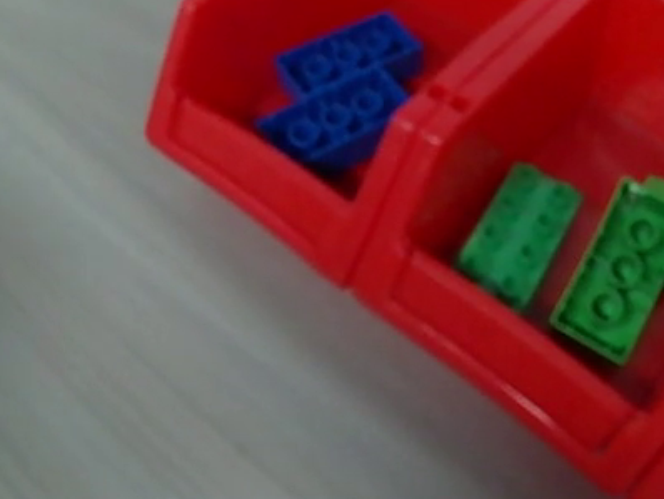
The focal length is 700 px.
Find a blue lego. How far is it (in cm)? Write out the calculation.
Position in the image: (374, 40)
Edges: (277, 65), (419, 44)
Apparent span = √((419 − 277)² + (65 − 44)²) = 144 px
Actual span ≈ 6.8 cm
Distance = focal length × actual span / apparent span = 700 × 6.8 / 144 = 33.1 cm
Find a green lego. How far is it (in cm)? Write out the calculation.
Position in the image: (508, 252)
Edges: (484, 217), (554, 253)
Apparent span = √((554 − 484)² + (253 − 217)²) = 79 px
Actual span ≈ 3.0 cm
Distance = focal length × actual span / apparent span = 700 × 3.0 / 79 = 26.6 cm
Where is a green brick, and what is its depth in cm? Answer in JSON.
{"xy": [629, 262], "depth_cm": 24.2}
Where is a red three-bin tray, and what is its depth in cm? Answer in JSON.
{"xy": [569, 65], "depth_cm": 26.9}
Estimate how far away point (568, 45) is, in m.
0.255
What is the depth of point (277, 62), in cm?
31.3
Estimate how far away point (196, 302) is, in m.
0.287
